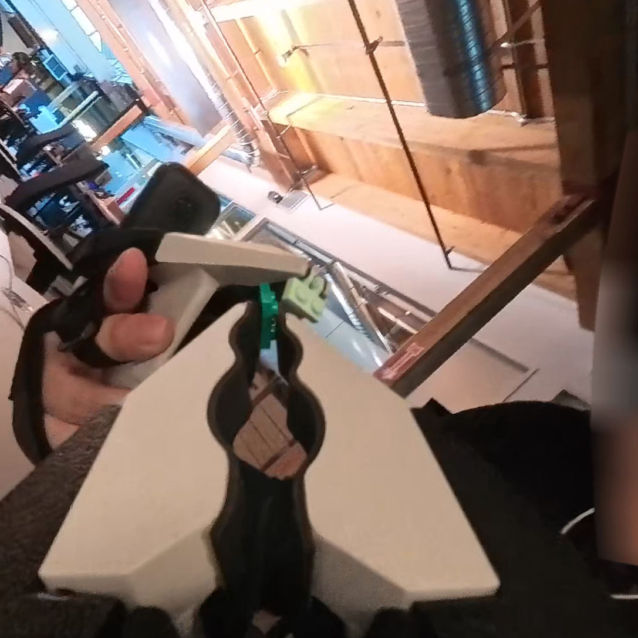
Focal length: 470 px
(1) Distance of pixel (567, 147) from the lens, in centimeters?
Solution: 286.8
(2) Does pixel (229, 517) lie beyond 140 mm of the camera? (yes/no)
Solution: No
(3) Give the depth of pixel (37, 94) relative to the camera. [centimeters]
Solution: 493.5
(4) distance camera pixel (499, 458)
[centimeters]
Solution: 36.3
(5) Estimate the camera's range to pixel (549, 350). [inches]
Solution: 149.4
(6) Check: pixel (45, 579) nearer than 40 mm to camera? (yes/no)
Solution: No
